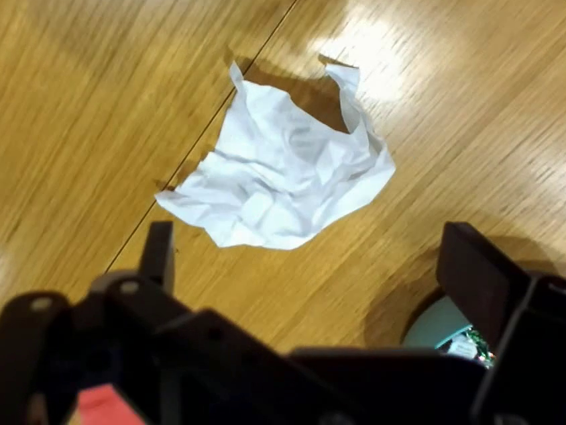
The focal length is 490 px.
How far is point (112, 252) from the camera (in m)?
0.404
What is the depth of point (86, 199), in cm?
38.5
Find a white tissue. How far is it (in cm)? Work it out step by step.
Pixel: (291, 174)
Endpoints: (224, 120), (366, 203)
Size in pixels = √((366 - 224)² + (203 - 120)²) = 164 px
Actual size ≈ 11.4 cm
Distance from the camera = focal length · actual size / size in pixels = 490 · 11.4 / 164 = 34.1 cm
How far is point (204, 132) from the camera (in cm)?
35.3
